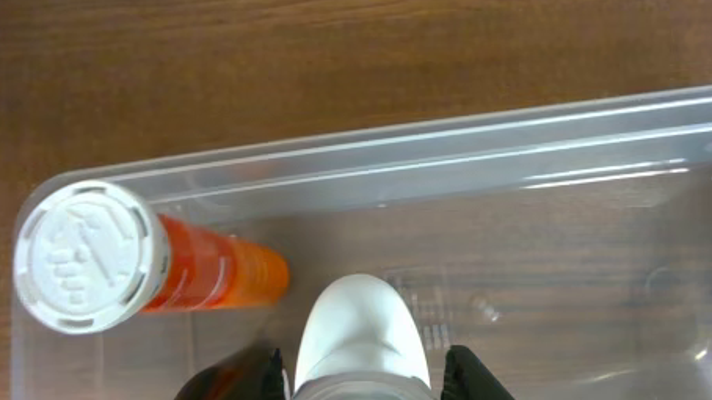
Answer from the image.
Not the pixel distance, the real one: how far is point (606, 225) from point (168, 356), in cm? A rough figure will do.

22 centimetres

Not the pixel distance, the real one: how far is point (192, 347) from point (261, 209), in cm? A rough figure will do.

8 centimetres

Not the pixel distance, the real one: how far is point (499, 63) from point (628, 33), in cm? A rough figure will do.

7 centimetres

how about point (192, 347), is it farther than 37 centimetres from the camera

No

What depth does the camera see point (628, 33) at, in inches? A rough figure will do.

10 inches

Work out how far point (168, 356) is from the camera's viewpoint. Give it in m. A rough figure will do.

0.25 metres

